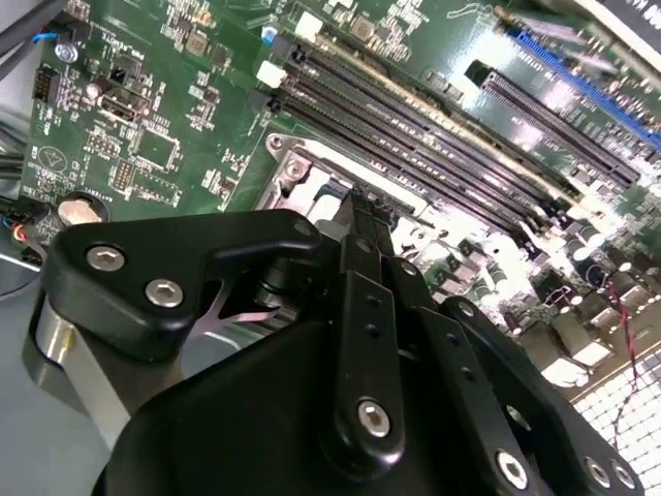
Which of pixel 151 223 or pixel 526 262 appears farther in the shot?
pixel 526 262

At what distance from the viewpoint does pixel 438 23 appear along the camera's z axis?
15.4 centimetres

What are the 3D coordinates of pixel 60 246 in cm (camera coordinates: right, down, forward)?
(-4.6, 0.0, 7.0)

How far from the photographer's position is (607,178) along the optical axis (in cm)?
18.3

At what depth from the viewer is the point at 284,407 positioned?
0.066 meters

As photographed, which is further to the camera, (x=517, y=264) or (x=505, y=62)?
(x=517, y=264)

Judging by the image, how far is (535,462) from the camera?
0.275 ft

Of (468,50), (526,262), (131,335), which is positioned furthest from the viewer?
(526,262)

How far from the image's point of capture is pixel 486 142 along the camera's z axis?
0.179 meters

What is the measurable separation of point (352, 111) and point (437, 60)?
38 millimetres

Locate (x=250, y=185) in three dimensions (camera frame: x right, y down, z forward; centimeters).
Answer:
(-3.7, -2.8, 19.2)

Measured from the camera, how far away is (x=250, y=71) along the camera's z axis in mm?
164

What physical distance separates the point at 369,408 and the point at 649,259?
219 millimetres

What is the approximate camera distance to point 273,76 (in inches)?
5.80

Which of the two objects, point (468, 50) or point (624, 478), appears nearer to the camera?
point (624, 478)

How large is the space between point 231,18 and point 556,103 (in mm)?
136

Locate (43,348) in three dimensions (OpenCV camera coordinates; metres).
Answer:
(-0.054, 0.019, 0.076)

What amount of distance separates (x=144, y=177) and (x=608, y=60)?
0.591 feet

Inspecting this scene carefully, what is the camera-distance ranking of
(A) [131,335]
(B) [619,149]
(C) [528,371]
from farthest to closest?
(B) [619,149] > (C) [528,371] > (A) [131,335]

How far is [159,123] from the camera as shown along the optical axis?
6.90 inches

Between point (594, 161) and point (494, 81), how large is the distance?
2.39 inches

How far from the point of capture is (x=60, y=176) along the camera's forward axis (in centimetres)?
18.9

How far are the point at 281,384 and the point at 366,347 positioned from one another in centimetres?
1.7
